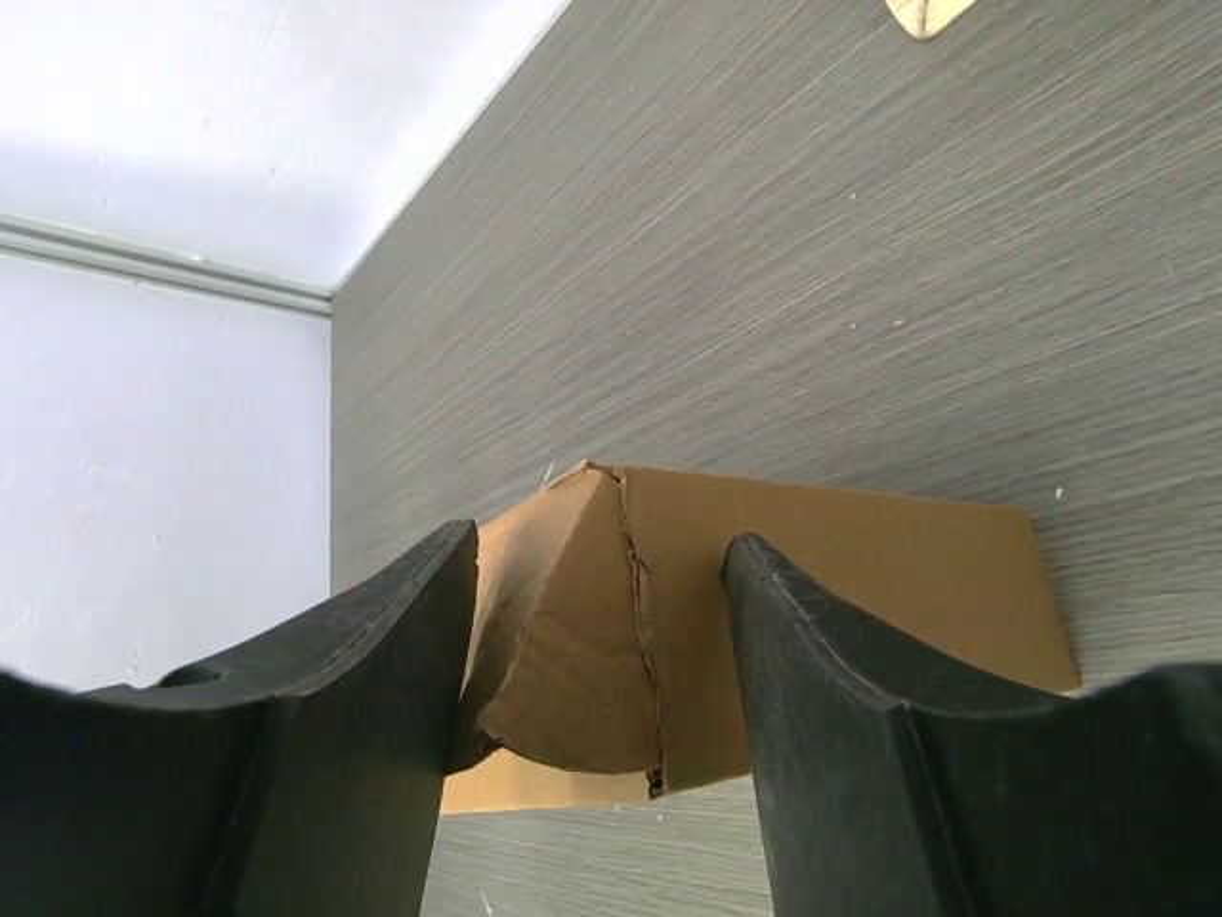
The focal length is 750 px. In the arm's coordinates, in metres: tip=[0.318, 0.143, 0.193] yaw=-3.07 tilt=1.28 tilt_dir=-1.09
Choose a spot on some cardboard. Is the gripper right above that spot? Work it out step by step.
Cardboard: pixel (600, 696)
Going straight down, the gripper lands at: (599, 548)
Error right in the image ≈ 0.016 m
Error up in the image ≈ -0.026 m
Image right, in the arm's axes = (cos(yaw), sin(yaw)) = (cos(-3.07), sin(-3.07)) = (-0.997, -0.072)
Image up, in the arm's axes = (-sin(yaw), cos(yaw)) = (0.072, -0.997)
Move = error right * image right + error up * image up = 0.016 * (-0.997, -0.072) + (-0.026) * (0.072, -0.997) = (-0.018, 0.025) m
Goal = tip + move = (0.318, 0.143) + (-0.018, 0.025) = (0.300, 0.168) m
Length of the move = sqrt((-0.018)^2 + 0.025^2) = 0.031 m
Lined up (within 0.02 m)? 0.031 >= 0.02, so no
